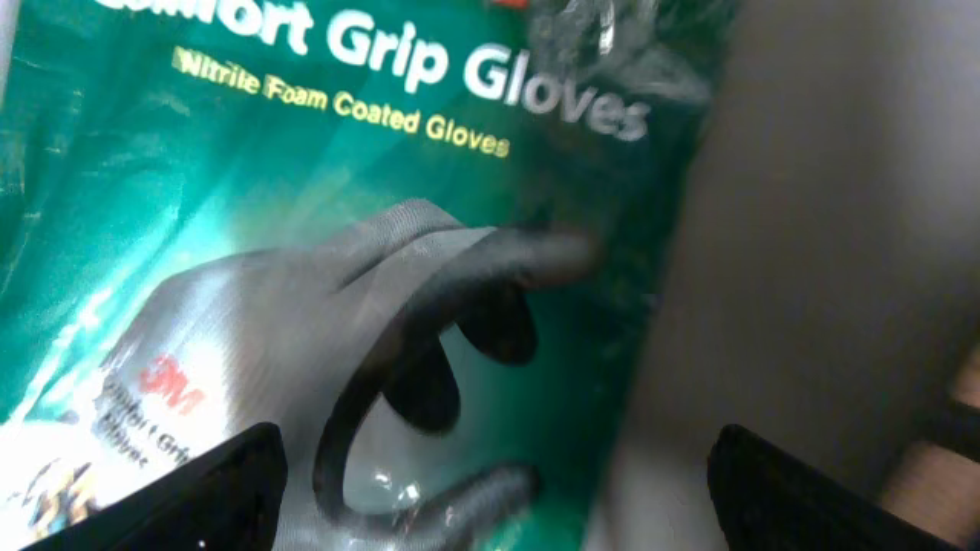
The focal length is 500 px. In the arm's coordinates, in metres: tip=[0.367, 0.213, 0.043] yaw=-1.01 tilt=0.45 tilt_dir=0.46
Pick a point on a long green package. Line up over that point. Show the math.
Long green package: at (225, 127)
Going straight down, the gripper lands at: (485, 418)
Error right in the image ≈ -0.058 m
Error up in the image ≈ 0.066 m
Image right, in the arm's axes = (cos(yaw), sin(yaw)) = (cos(-1.01), sin(-1.01)) = (0.532, -0.847)
Image up, in the arm's axes = (-sin(yaw), cos(yaw)) = (0.847, 0.532)
Move = error right × image right + error up × image up = -0.058 × (0.532, -0.847) + 0.066 × (0.847, 0.532) = (0.025, 0.084) m
Goal = tip + move = (0.367, 0.213) + (0.025, 0.084) = (0.392, 0.297) m
Distance to move = √(0.025² + 0.084²) = 0.088 m
Lined up before moving (within 0.02 m)? 0.088 ≥ 0.02, so no
